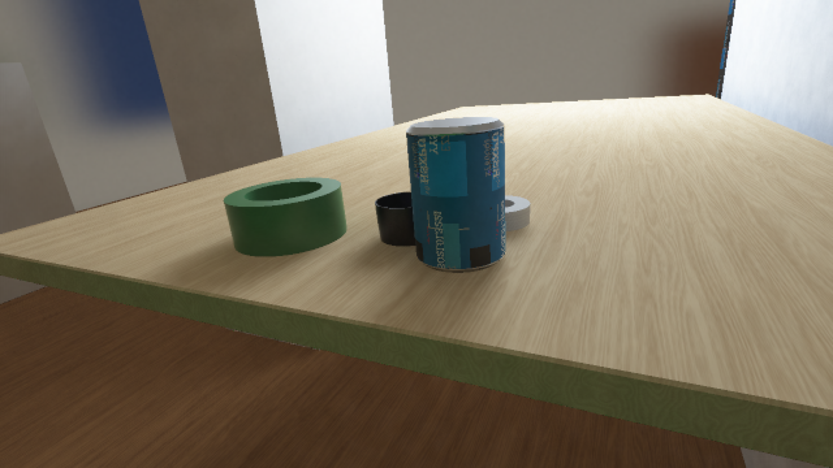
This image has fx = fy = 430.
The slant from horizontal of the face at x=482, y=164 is 90 deg.
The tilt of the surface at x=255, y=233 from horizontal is 90 deg.
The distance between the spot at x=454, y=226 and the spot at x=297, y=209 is 15 centimetres.
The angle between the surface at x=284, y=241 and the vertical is 0 deg.
